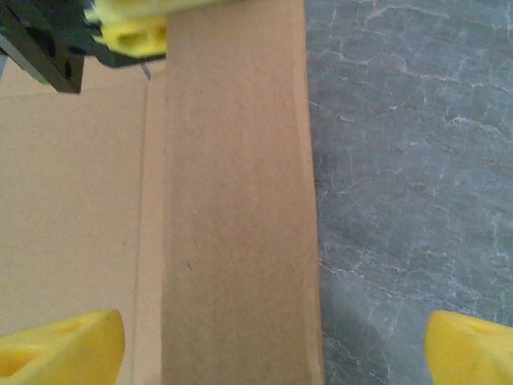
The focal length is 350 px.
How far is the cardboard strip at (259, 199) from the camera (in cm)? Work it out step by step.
Real size ≈ 4.4 cm
Edge pixels: (165, 205), (315, 197)
Apparent size = √((315 − 165)² + (205 − 197)²) = 150 px
Distance = focal length × real size ÷ apparent size = 350 × 4.4 ÷ 150 = 10.3 cm
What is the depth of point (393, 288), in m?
0.250
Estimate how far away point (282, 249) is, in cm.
9.9
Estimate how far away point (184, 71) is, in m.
0.109
